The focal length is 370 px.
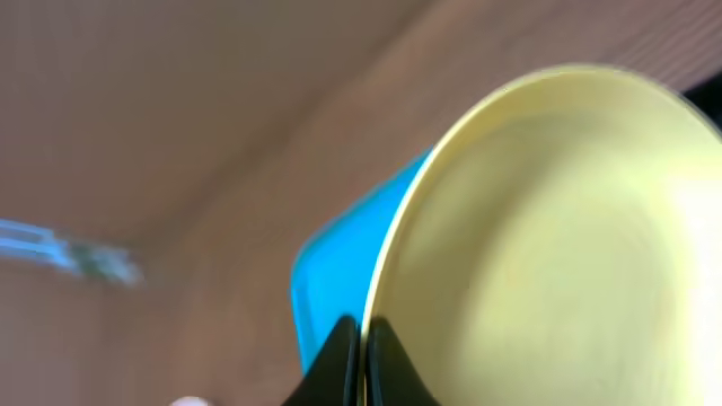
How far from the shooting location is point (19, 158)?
58.7cm

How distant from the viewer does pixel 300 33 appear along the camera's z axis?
512 millimetres

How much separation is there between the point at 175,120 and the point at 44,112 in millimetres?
172

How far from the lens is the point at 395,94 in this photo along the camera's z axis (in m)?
0.491

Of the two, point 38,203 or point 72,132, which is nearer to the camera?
point 72,132

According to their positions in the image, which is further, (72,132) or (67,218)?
(67,218)

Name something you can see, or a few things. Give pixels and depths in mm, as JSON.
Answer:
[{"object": "yellow plate", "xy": [542, 248], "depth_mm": 124}]

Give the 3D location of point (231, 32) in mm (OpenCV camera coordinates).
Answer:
(-175, -231, 490)

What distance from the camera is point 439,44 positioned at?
0.475 meters

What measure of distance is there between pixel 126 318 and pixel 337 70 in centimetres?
63.5

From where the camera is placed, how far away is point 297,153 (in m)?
0.579

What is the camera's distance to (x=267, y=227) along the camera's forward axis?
0.550 meters

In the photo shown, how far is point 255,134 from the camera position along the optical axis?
2.114 feet

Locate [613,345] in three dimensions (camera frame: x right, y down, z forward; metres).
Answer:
(0.090, 0.051, 0.130)

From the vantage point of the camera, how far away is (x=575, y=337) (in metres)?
0.126

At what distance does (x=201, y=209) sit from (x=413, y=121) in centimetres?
47.1

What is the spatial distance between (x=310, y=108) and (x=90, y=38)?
0.302 m

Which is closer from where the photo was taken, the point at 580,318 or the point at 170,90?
the point at 580,318
